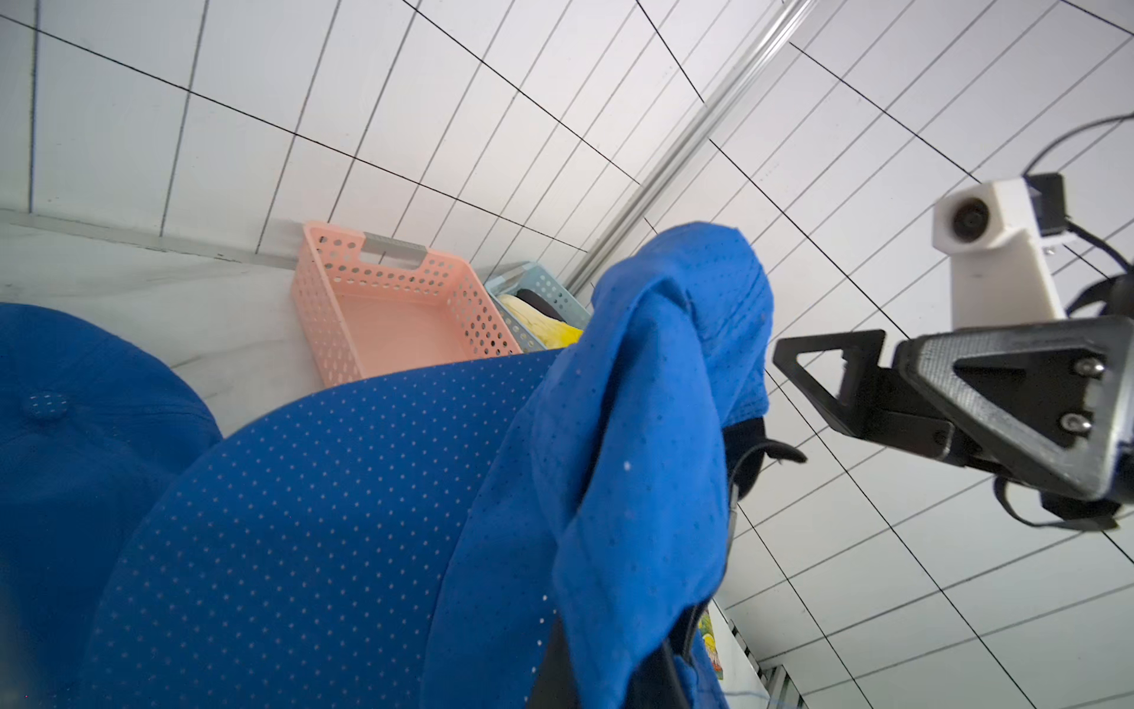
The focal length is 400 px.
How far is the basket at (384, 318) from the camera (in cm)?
45.9
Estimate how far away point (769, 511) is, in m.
0.614
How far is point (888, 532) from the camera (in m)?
0.527
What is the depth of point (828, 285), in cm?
57.3
